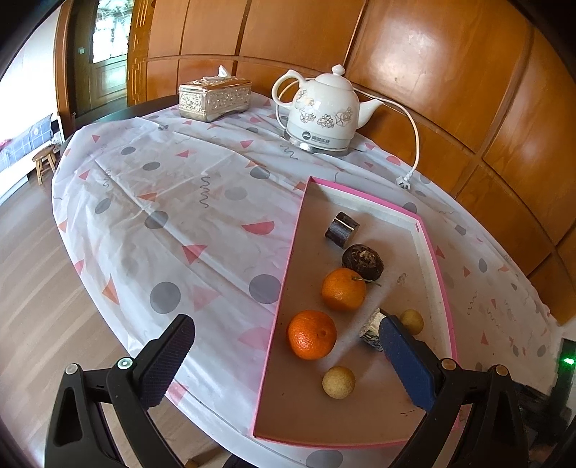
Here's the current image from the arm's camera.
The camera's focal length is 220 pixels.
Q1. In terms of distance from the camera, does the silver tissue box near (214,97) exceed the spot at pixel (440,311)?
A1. Yes

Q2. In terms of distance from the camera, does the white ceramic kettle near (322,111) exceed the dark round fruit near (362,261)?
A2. Yes

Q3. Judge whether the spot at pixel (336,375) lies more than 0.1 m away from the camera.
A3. Yes

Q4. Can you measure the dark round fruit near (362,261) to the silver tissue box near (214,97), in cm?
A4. 49.8 cm

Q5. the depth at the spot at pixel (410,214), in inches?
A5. 12.0 in

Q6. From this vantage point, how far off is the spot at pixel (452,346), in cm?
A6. 16.9 cm

